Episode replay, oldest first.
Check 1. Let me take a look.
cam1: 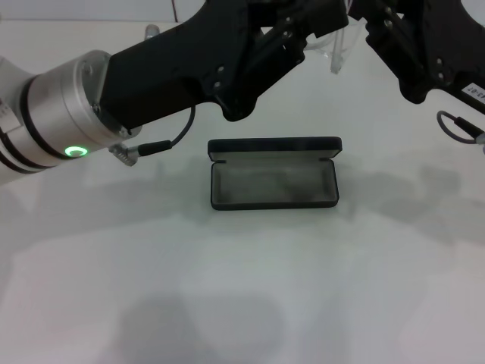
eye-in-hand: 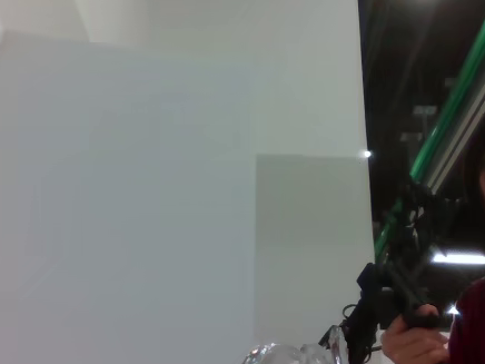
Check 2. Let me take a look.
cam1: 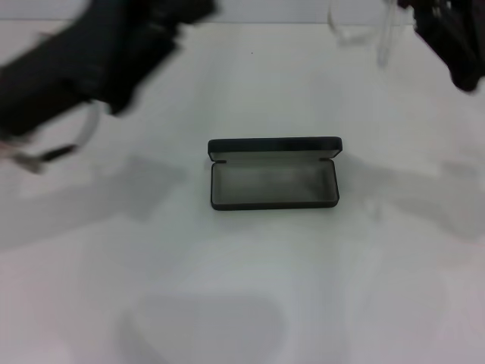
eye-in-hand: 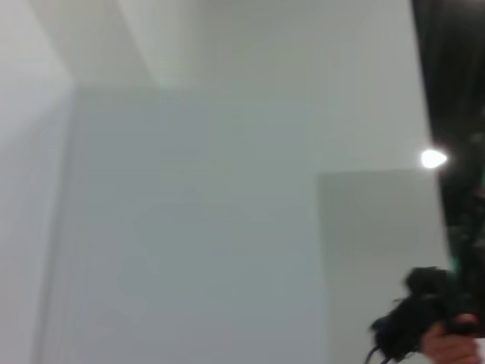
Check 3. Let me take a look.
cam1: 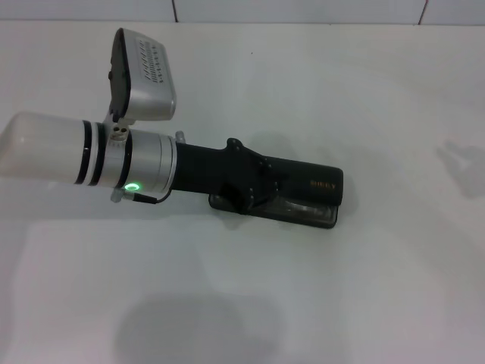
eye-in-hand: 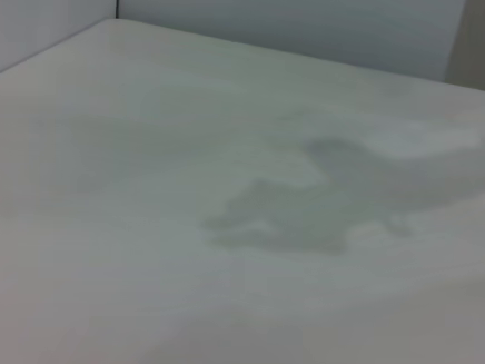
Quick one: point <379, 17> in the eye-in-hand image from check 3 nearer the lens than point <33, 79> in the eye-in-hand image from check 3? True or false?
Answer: false
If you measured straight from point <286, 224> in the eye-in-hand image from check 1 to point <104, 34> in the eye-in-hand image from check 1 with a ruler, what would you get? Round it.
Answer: 0.7 m
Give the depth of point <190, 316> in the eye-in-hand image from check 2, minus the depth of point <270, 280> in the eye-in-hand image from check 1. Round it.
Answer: -1.0 m
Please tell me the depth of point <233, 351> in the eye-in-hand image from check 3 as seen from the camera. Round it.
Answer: 0.3 m
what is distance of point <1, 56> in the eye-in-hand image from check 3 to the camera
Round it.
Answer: 0.6 m
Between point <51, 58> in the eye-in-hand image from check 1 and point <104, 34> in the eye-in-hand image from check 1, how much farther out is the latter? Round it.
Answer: 0.7 m
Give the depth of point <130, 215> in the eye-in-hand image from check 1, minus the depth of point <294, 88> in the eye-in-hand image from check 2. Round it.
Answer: -1.4 m
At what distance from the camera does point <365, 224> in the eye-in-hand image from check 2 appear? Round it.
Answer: 2.0 m
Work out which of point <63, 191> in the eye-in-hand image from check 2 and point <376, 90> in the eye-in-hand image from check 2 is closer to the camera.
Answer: point <63, 191> in the eye-in-hand image from check 2
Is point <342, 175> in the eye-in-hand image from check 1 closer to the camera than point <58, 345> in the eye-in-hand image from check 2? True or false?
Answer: false
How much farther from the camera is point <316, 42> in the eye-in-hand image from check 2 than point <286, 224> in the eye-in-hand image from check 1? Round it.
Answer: 0.4 m
